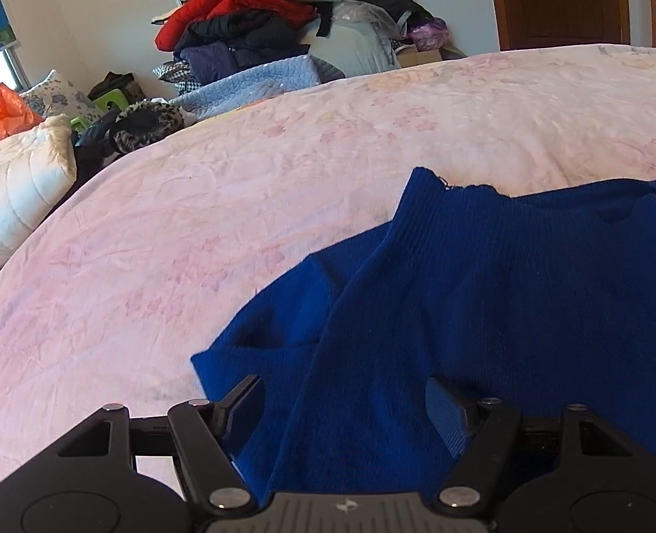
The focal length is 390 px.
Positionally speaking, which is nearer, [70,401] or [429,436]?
[429,436]

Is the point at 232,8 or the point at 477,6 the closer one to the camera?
the point at 232,8

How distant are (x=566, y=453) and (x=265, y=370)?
0.480 ft

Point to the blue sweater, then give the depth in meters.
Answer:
[560,307], 0.159 meters

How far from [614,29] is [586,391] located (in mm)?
2702

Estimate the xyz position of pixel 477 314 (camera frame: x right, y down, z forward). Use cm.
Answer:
(6.9, 2.2, 17.1)

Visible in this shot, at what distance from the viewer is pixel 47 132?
0.564 m

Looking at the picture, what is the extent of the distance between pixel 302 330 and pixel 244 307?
0.045 meters

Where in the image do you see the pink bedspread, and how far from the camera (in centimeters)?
[193,234], 32.8 centimeters

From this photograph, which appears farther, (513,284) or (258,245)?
(258,245)

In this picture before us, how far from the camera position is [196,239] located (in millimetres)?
321

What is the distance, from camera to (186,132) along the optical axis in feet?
1.925

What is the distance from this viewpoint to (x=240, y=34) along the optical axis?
135.8 centimetres

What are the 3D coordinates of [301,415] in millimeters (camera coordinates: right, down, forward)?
(-11, 62, 154)

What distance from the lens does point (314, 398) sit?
6.28 inches

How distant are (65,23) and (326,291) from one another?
120.89 inches

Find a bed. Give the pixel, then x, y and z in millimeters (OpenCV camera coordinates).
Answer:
[298, 160], at (-29, -104, 375)

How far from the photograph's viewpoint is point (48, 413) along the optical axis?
22.2 centimetres

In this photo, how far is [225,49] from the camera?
1374 millimetres

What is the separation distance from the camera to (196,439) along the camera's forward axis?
0.078 meters
